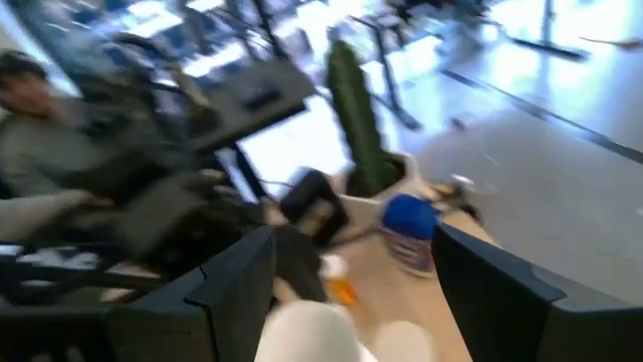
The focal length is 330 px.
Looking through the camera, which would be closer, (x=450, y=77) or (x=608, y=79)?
(x=608, y=79)

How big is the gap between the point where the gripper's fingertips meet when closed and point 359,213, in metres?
0.426

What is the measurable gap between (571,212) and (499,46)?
213.6cm

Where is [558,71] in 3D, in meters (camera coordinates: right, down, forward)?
(1.705, -0.812, 2.392)

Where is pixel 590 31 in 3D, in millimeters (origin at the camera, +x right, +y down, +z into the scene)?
(2147, -1226, 2643)

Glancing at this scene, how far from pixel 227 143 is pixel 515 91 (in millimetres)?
2292

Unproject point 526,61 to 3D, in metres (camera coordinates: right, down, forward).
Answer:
(1.629, -0.979, 2.646)

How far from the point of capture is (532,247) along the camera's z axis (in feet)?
4.659

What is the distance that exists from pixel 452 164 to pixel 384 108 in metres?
1.061

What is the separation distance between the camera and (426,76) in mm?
3071

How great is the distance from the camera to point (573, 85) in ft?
7.232

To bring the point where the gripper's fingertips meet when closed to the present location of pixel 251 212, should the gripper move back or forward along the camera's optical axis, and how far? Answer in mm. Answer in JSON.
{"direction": "forward", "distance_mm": 117}

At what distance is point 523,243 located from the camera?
1447mm

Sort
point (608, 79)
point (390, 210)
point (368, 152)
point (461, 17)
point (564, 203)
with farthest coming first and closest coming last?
1. point (461, 17)
2. point (608, 79)
3. point (564, 203)
4. point (368, 152)
5. point (390, 210)

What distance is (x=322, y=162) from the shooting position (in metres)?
2.542

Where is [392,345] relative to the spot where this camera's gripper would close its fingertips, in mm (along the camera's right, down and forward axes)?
(39, 108, 141)

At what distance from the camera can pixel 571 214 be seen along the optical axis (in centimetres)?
147.9

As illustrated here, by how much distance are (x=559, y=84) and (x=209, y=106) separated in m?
2.358

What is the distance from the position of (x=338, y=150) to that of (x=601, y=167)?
1628 millimetres

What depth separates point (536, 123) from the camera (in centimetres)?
204.3

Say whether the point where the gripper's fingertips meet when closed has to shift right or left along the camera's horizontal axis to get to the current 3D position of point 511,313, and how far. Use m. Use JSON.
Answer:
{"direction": "right", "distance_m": 0.028}

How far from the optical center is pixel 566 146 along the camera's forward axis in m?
1.805

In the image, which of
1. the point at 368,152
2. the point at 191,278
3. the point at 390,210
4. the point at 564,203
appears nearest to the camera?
the point at 191,278

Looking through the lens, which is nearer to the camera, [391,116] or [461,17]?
[391,116]

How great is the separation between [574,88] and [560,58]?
50.0 centimetres

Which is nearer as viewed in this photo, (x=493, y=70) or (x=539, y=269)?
(x=539, y=269)

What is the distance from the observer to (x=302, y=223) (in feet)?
0.797
